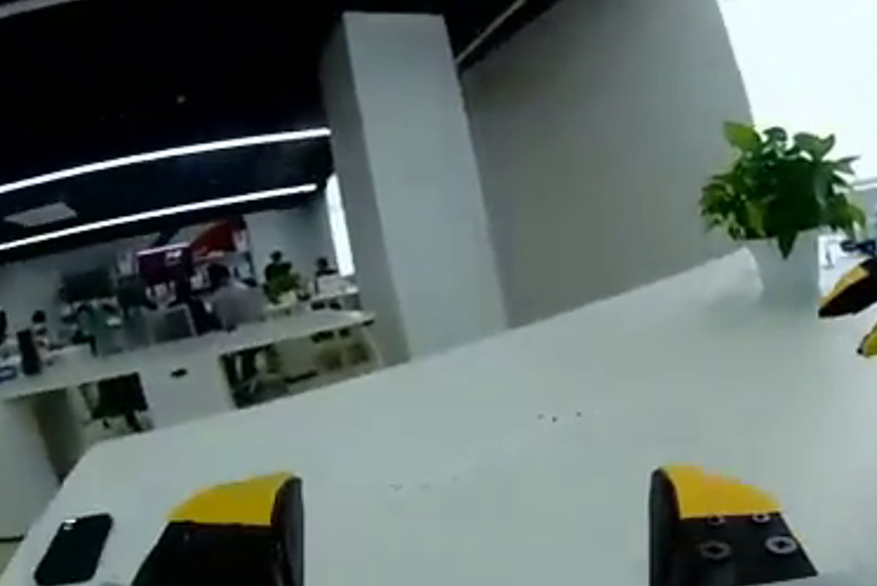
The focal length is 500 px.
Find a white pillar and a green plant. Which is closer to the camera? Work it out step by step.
White pillar: at (400, 132), depth ≈ 255.4 cm
Green plant: at (781, 187), depth ≈ 77.4 cm
Comparison: 77.4 < 255.4
Answer: green plant
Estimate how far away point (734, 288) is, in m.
1.040
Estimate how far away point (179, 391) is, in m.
1.759
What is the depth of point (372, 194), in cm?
254.4
